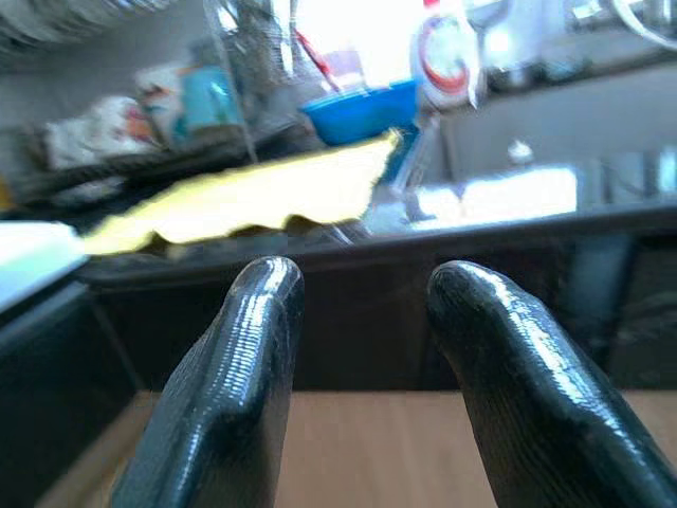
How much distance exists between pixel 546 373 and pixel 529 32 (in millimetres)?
692

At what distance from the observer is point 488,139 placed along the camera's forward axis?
0.63 m

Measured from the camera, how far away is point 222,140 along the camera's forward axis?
598mm

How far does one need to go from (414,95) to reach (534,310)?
502mm

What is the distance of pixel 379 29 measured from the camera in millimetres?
631

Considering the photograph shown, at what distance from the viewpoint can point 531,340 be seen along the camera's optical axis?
64mm

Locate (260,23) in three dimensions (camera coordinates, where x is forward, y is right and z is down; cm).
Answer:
(55.2, -10.5, -29.4)

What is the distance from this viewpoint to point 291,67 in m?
0.59

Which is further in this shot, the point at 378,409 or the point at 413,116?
the point at 413,116

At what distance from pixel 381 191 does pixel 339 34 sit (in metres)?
0.48

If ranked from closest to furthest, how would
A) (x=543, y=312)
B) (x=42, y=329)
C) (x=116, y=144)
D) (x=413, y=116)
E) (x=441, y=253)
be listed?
(x=543, y=312) < (x=441, y=253) < (x=42, y=329) < (x=413, y=116) < (x=116, y=144)

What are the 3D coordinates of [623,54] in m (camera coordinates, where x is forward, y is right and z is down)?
(0.567, 0.376, -0.261)

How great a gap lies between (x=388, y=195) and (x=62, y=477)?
27.8 cm

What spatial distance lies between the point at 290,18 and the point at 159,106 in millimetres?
259

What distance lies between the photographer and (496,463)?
0.227 feet

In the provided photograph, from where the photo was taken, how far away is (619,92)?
22.20 inches

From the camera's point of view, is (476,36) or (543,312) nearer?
(543,312)

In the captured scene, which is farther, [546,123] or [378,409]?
[546,123]

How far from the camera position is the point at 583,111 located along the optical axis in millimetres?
584

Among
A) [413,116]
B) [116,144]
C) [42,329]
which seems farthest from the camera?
[116,144]

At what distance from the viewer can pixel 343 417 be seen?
1.038 feet

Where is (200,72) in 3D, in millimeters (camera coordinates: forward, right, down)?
(587, -194, -245)

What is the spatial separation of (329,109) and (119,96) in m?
0.38
